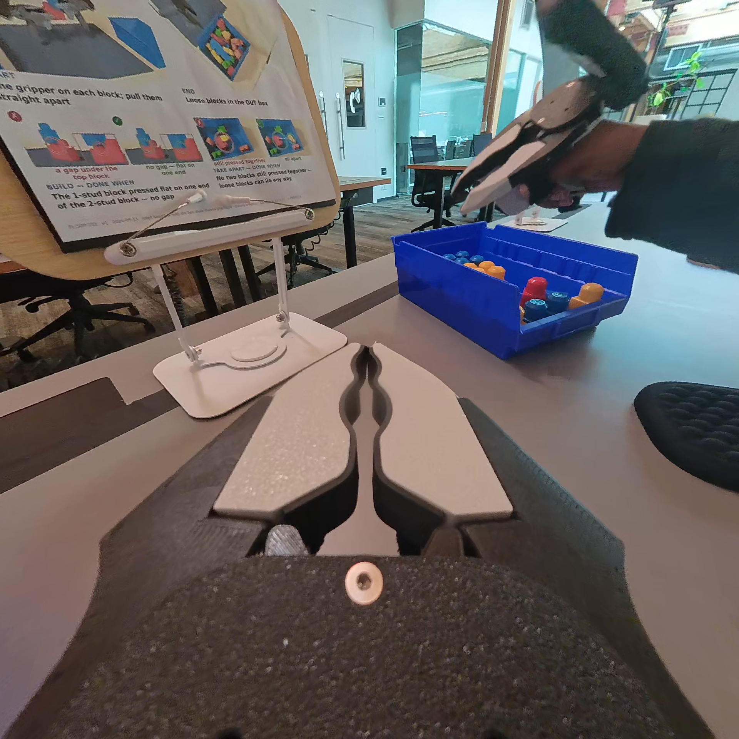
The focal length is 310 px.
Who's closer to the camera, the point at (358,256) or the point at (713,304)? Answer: The point at (713,304).
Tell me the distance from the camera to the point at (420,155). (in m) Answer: 3.42 m.
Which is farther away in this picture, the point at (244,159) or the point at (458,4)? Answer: The point at (458,4).
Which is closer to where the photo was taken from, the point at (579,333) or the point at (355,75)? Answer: The point at (579,333).
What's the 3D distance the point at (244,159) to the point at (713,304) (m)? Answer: 0.72 m.
